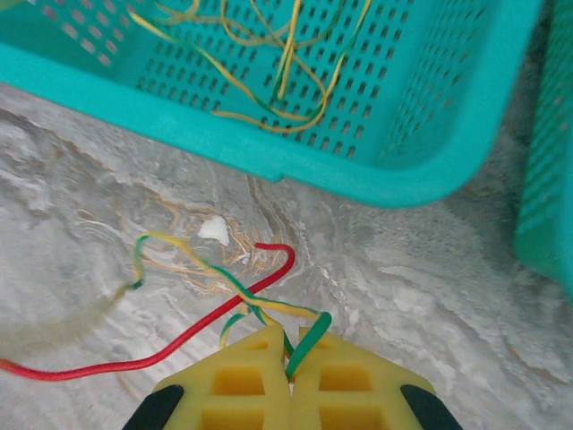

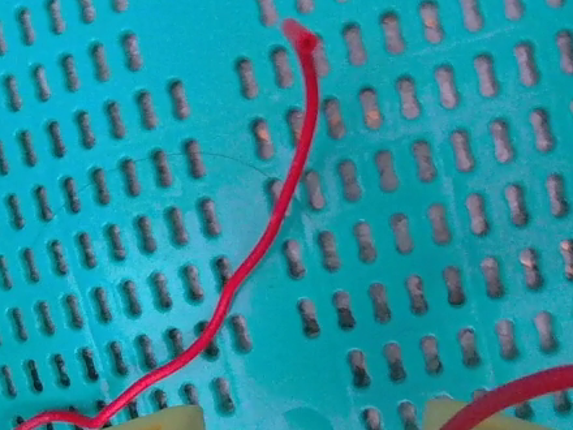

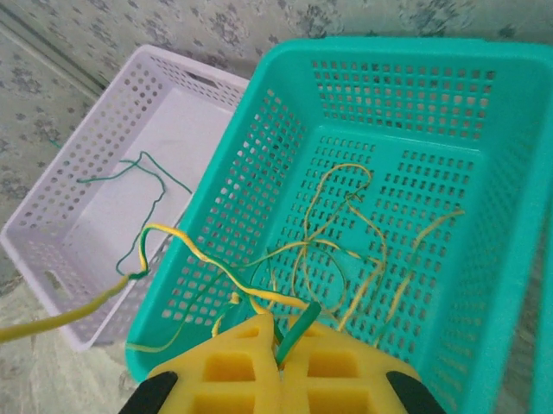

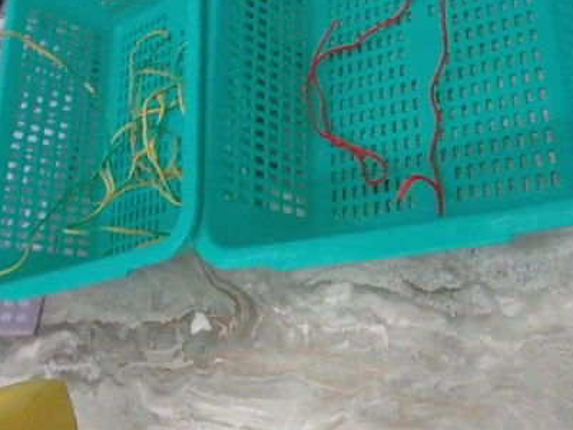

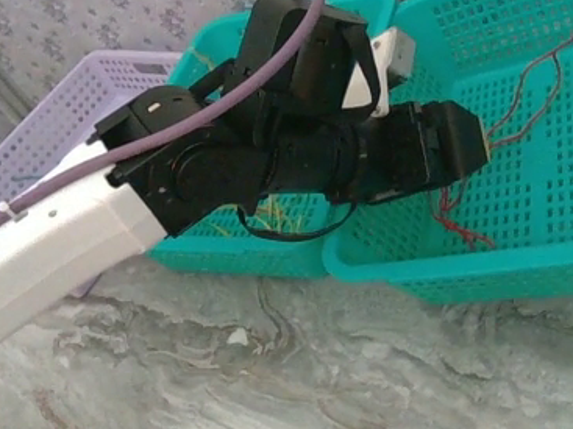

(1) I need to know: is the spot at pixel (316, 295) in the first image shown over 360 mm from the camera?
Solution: no
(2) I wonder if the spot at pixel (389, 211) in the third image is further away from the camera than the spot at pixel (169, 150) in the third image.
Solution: no
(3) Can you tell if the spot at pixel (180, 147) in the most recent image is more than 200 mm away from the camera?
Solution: yes
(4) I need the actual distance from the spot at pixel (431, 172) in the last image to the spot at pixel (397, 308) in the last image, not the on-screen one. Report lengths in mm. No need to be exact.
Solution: Close to 155 mm.
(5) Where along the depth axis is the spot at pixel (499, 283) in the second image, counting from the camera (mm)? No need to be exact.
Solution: 118 mm.
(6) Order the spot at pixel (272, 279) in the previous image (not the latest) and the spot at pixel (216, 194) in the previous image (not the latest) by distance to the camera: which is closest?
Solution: Looks like the spot at pixel (216, 194) in the previous image (not the latest).
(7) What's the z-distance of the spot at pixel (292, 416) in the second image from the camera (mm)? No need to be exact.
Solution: 129 mm from the camera.
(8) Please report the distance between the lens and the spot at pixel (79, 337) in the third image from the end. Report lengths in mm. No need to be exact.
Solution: Maybe 345 mm.
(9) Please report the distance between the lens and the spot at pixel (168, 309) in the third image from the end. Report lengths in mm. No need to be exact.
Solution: 308 mm.
